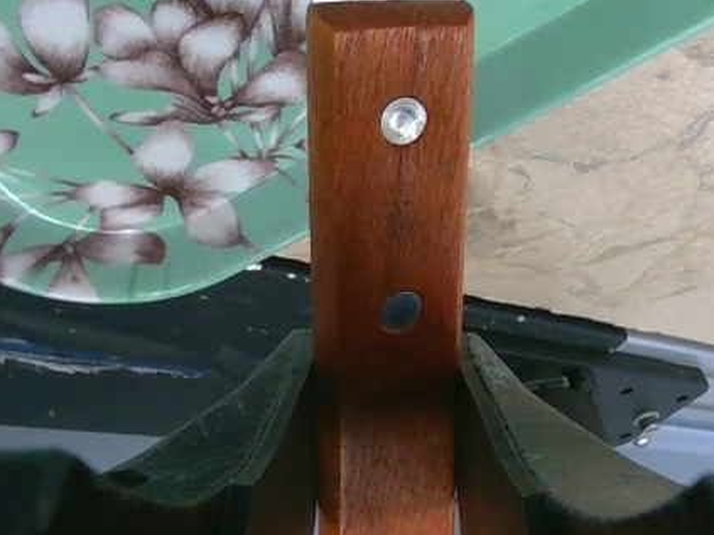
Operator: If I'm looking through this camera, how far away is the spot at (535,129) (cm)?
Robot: 20.8 centimetres
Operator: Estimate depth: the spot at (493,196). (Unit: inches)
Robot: 9.0 inches
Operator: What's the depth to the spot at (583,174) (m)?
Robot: 0.227 metres
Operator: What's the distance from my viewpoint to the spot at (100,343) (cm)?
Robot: 25.1 centimetres
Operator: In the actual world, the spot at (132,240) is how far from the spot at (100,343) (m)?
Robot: 0.056 metres
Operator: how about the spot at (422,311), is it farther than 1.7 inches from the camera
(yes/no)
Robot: yes
